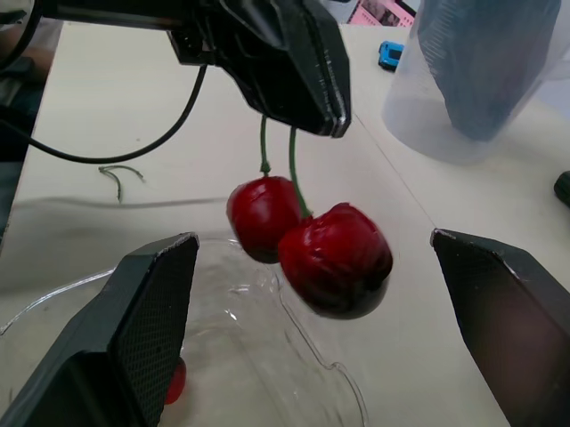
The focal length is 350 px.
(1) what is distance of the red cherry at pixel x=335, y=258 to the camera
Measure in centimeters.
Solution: 7.9
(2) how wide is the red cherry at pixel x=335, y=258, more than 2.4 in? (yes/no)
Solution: No
